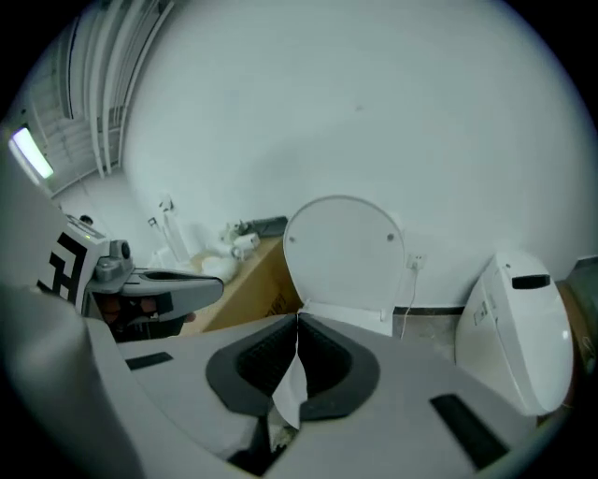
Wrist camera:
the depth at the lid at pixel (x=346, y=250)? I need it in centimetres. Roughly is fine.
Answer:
39 centimeters
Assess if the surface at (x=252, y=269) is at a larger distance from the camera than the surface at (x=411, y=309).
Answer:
no
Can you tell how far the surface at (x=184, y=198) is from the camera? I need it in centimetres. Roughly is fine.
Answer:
100 centimeters
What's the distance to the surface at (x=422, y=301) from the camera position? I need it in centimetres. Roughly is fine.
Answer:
62 centimeters
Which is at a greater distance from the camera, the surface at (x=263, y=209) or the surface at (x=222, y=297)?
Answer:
the surface at (x=263, y=209)
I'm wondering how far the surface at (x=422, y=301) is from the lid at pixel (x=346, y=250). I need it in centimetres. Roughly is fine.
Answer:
70 centimeters
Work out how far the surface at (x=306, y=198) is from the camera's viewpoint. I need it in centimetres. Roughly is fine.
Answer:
62 centimeters
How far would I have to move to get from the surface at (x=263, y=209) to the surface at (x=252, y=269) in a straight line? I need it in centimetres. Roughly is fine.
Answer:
38 centimeters
